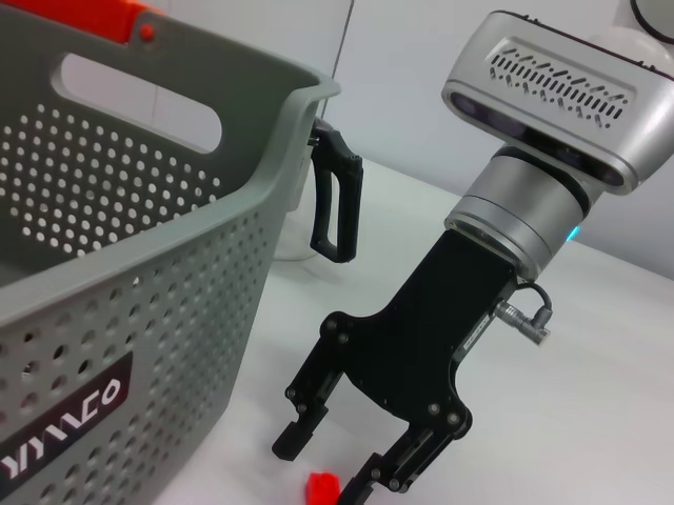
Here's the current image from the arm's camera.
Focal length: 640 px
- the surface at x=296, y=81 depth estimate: 31.3 cm.
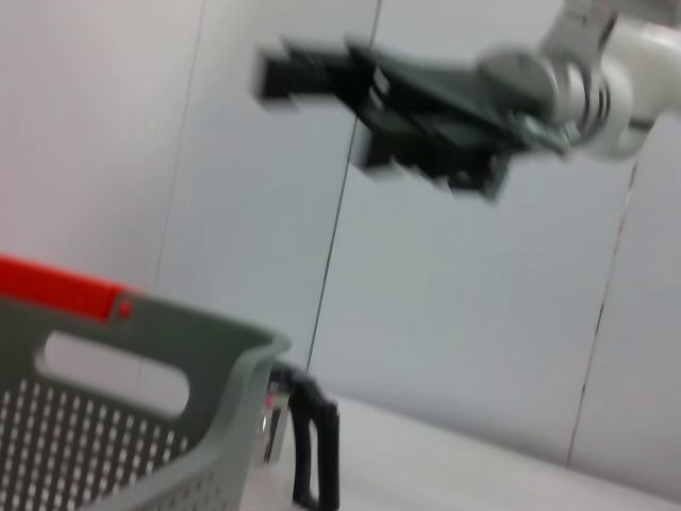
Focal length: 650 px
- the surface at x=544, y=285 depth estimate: 87.1 cm.
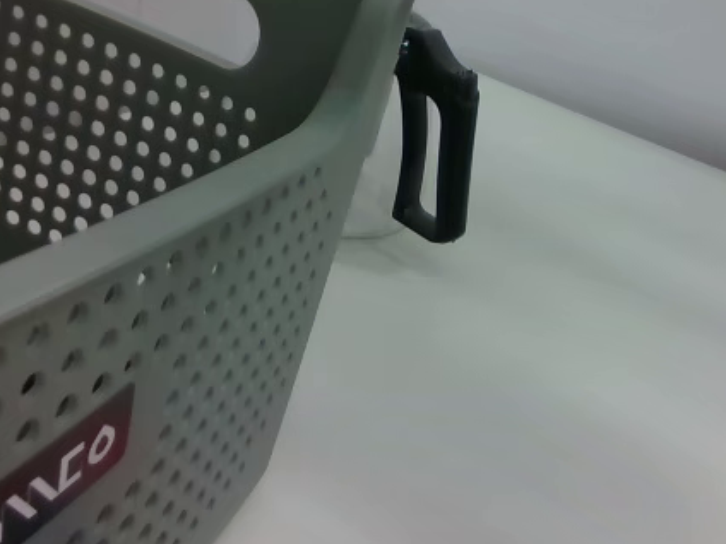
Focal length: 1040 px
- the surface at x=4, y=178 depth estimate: 41.2 cm.
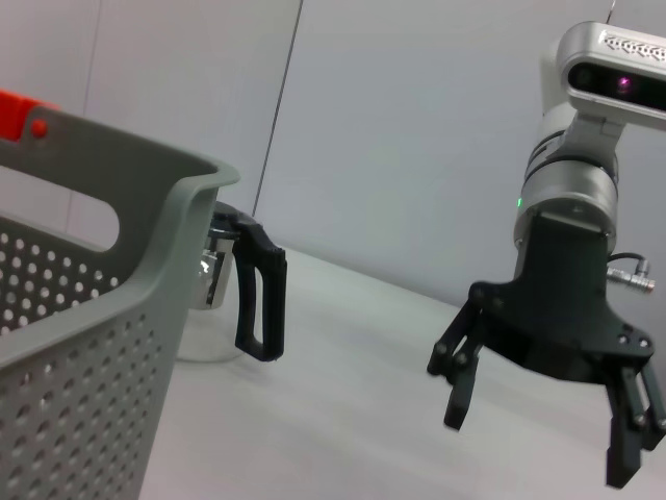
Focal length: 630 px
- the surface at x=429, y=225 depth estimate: 87.2 cm.
